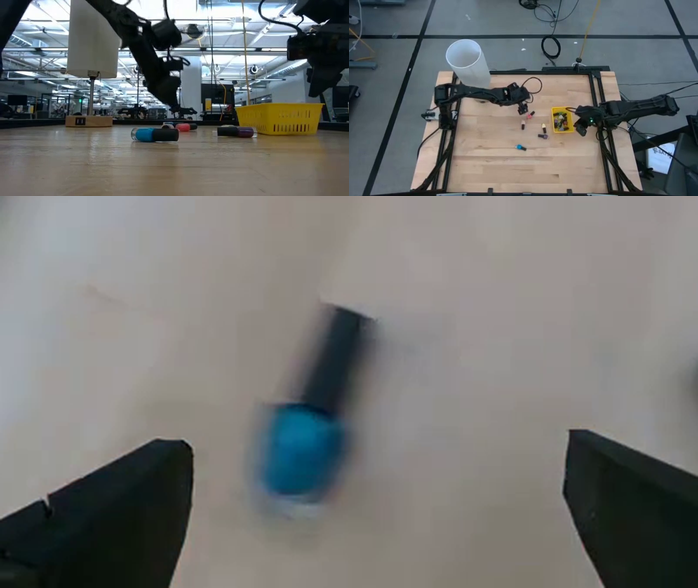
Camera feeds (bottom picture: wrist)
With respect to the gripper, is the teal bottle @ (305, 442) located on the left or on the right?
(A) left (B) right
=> (A)
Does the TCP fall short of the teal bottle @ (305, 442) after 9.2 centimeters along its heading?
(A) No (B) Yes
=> (A)
